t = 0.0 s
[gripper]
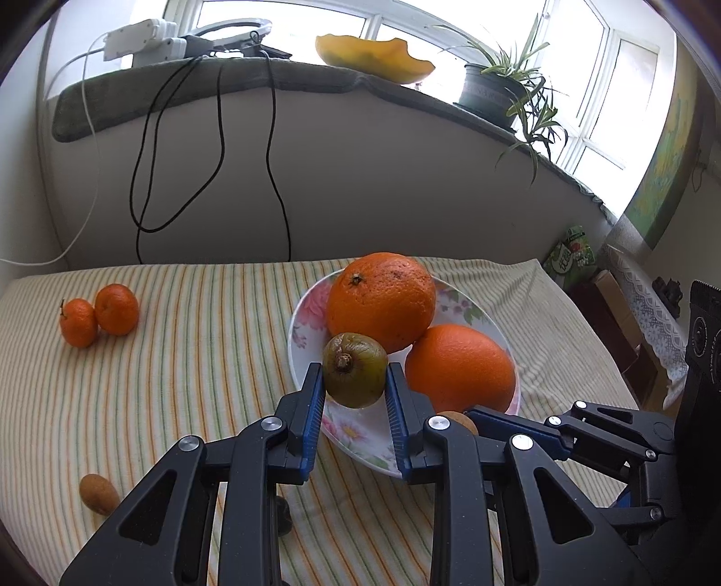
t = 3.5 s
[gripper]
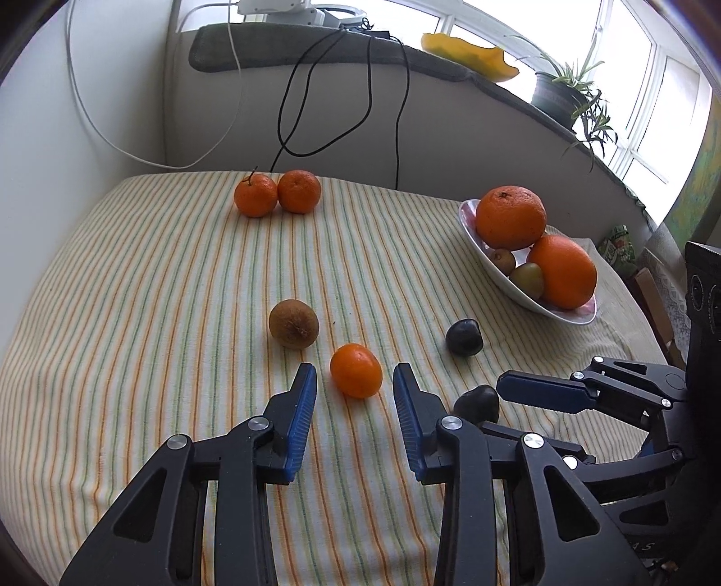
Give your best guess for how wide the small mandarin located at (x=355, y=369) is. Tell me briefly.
Around 2.3 cm, I'd say.

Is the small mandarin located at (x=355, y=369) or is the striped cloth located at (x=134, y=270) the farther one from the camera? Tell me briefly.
Probably the striped cloth.

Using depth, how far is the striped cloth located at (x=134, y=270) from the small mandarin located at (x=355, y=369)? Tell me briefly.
Estimated: 16.6 cm.

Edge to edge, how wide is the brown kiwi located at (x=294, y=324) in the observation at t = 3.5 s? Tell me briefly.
Best guess: 2.7 cm.

